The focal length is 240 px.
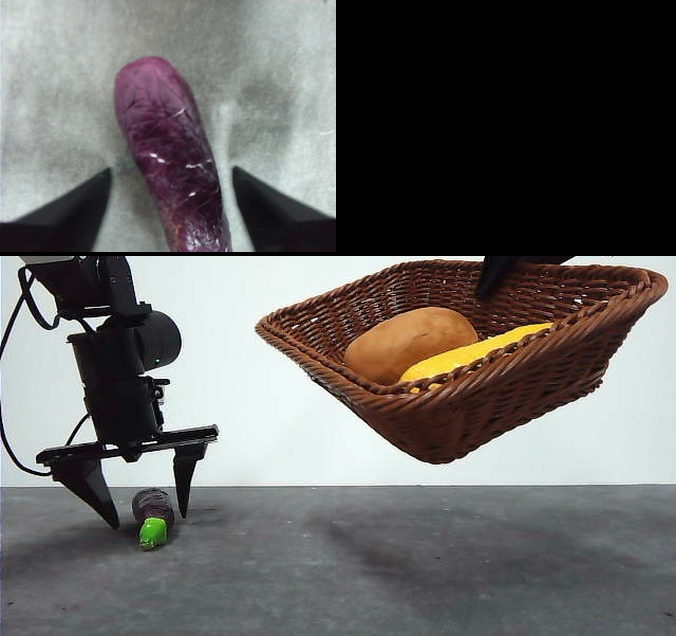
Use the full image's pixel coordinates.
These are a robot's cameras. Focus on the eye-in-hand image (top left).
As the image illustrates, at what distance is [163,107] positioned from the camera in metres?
0.11

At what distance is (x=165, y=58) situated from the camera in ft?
0.47

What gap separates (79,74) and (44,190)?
2.77 inches

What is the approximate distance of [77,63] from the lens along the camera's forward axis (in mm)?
137

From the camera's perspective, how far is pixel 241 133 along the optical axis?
152 mm

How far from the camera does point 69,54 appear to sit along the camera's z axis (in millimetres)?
136

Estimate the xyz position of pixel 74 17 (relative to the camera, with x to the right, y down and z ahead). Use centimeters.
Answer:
(-5.5, -6.2, 13.5)

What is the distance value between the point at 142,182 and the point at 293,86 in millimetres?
114

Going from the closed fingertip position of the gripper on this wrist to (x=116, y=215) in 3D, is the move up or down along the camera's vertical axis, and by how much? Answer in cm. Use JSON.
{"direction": "down", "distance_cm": 2.7}

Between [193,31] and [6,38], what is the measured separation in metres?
0.10

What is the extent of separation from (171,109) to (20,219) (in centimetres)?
6.9

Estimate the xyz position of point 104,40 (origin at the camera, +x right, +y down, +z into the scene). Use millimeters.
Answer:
(-39, -49, 138)

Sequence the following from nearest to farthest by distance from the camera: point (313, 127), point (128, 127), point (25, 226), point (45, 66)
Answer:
point (25, 226) → point (128, 127) → point (45, 66) → point (313, 127)

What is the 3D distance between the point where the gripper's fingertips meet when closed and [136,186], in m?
0.03

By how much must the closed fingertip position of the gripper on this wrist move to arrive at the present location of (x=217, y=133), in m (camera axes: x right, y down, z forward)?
(0.029, -0.022, 0.017)

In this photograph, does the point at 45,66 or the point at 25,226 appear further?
the point at 45,66

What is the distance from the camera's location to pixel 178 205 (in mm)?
109

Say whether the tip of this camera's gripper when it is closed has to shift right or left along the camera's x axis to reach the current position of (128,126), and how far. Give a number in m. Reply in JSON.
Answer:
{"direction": "left", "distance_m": 0.020}

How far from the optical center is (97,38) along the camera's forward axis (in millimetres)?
137

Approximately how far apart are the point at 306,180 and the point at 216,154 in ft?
0.21

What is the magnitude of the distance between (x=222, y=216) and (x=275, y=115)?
0.08 meters

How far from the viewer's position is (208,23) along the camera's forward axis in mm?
145

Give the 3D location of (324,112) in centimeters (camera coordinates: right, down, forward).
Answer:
(10.1, -0.9, 15.9)

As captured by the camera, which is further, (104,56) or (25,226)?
(104,56)

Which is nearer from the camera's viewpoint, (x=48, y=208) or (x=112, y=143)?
(x=48, y=208)

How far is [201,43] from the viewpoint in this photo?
14.5 centimetres

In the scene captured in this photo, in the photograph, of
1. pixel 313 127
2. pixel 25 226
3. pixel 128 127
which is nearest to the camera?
pixel 25 226
